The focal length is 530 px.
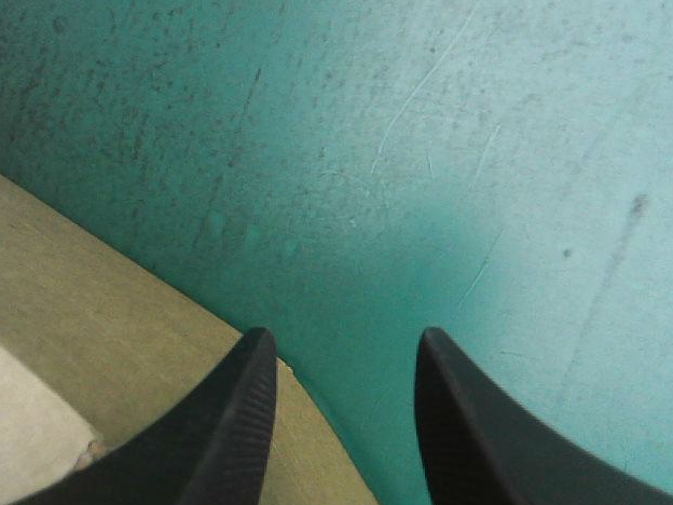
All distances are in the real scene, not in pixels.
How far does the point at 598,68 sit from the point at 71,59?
27.1cm

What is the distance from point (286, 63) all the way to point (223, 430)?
0.740 ft

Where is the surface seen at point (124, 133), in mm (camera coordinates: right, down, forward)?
(-116, -65, 290)

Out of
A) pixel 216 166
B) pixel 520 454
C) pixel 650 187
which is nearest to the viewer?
pixel 520 454

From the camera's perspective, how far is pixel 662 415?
250 mm

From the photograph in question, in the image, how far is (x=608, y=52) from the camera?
240 mm

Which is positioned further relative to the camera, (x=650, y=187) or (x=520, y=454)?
(x=650, y=187)

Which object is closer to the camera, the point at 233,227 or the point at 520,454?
the point at 520,454

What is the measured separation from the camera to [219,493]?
74mm

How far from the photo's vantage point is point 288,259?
0.912 feet

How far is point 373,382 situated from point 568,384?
0.092 metres

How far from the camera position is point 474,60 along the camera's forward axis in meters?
0.251

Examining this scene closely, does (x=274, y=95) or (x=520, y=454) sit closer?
(x=520, y=454)

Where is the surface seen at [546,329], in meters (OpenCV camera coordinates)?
(0.099, 0.036, 0.256)

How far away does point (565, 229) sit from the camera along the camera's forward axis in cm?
25.0

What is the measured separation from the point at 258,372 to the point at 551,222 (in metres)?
0.193

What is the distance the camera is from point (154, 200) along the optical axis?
290 millimetres

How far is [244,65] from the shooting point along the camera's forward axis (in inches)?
10.76

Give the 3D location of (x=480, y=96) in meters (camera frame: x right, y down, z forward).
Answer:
(0.069, -0.074, 0.252)

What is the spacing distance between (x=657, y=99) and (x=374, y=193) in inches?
5.25

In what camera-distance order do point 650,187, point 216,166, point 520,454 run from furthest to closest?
point 216,166 > point 650,187 > point 520,454

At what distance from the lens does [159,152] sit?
28.7 cm

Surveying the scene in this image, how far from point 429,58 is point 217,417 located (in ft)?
0.717
